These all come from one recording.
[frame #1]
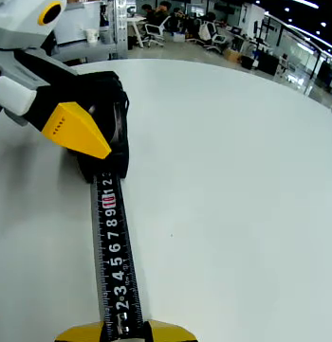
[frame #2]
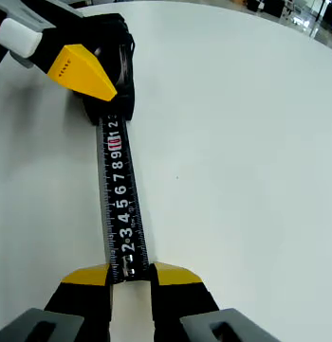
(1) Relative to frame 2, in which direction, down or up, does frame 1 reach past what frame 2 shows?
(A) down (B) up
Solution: B
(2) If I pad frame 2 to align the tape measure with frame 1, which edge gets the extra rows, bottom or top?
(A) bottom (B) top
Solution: B
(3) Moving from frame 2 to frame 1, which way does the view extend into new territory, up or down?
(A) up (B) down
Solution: A
